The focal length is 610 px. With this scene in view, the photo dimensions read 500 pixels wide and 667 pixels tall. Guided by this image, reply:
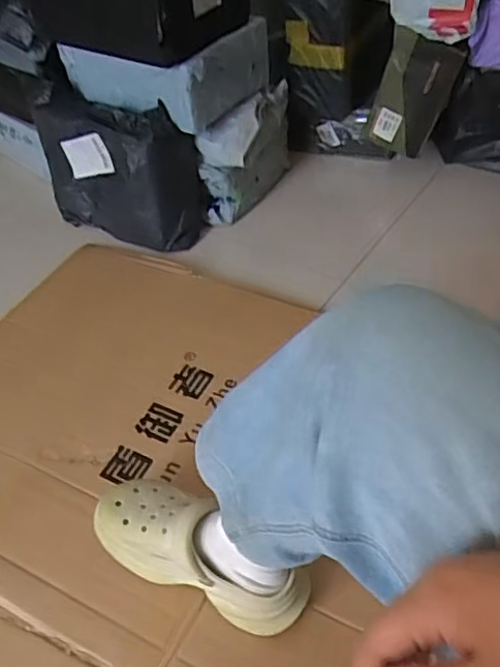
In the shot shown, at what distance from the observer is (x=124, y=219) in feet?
4.145

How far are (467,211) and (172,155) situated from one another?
63.1 centimetres

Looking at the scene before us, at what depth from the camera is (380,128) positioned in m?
1.295

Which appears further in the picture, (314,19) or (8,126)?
(8,126)

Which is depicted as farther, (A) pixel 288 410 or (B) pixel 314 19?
(B) pixel 314 19

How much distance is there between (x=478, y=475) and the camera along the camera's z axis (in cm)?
33.4

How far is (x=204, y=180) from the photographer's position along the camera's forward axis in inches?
49.24

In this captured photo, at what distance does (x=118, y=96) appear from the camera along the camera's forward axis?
3.930 feet

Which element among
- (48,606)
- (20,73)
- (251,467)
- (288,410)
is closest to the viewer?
(288,410)

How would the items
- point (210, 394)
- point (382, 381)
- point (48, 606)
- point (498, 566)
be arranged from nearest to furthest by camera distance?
point (498, 566)
point (382, 381)
point (48, 606)
point (210, 394)

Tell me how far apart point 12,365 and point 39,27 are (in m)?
0.634

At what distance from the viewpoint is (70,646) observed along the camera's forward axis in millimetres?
729

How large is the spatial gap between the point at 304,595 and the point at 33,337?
2.197 ft

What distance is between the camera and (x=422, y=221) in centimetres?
132.7

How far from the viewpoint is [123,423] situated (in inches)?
37.21

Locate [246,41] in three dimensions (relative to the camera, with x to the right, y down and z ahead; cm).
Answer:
(-0.7, -54.7, 117.4)

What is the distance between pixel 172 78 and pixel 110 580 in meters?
0.815

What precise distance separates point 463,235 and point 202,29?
654mm

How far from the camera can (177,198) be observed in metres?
1.214

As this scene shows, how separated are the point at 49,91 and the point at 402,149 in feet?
2.406

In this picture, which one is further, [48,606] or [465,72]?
[465,72]

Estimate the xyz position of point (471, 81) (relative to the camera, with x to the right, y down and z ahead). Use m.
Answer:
(0.428, -0.487, 1.204)

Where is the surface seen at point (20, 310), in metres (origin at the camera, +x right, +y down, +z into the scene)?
(-0.424, -0.041, 1.137)
